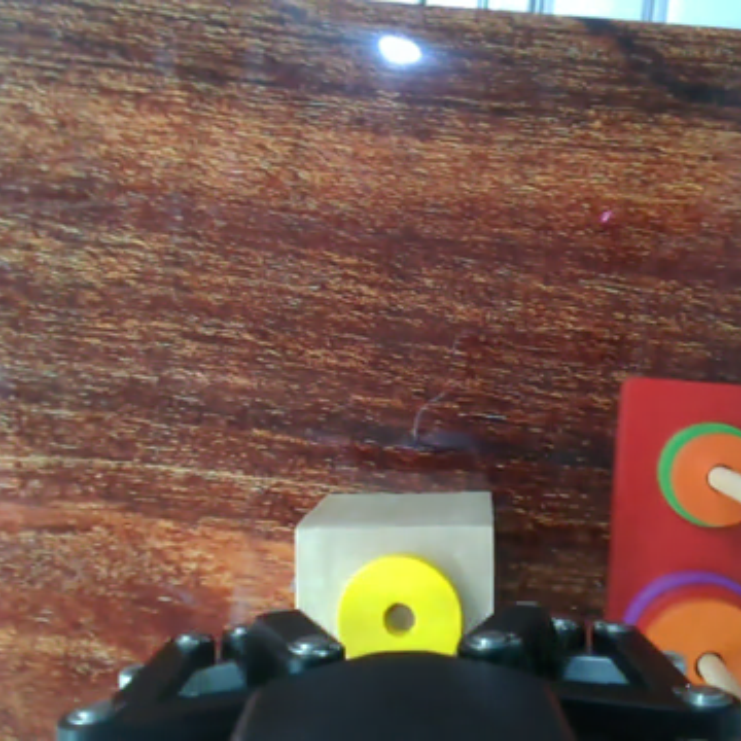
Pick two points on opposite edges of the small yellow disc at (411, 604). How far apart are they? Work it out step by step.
Actual span ≈ 3.5 cm
Opposite edges: (339, 608), (460, 603)
Apparent span = √((460 − 339)² + (608 − 603)²) = 121 px
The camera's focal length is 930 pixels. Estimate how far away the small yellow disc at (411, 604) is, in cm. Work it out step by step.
Depth = focal length × actual span / apparent span = 930 × 3.5 / 121 = 26.9 cm
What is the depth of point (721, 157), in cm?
32.7
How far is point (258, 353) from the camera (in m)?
0.336
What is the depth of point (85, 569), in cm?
34.0
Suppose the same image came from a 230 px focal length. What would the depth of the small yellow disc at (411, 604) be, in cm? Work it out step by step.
Depth = focal length × actual span / apparent span = 230 × 3.5 / 121 = 6.7 cm
